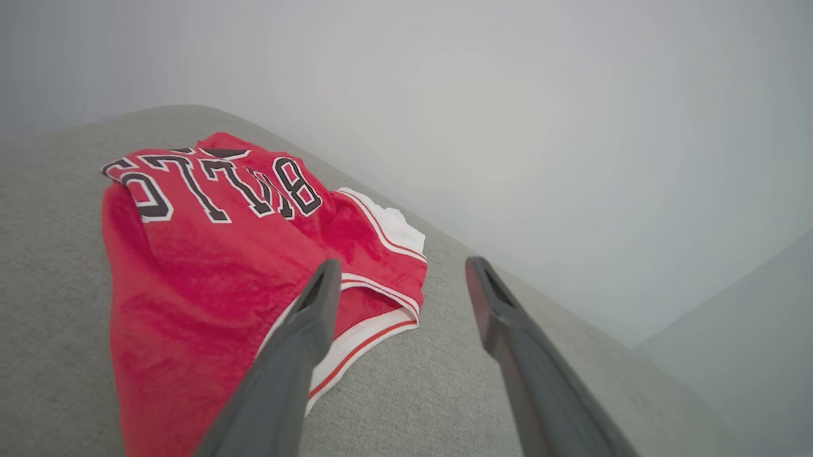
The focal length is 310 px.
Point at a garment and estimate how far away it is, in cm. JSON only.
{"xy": [227, 223], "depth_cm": 19.4}
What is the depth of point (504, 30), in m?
0.461
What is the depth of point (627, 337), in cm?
73.7
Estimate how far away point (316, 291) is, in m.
0.094
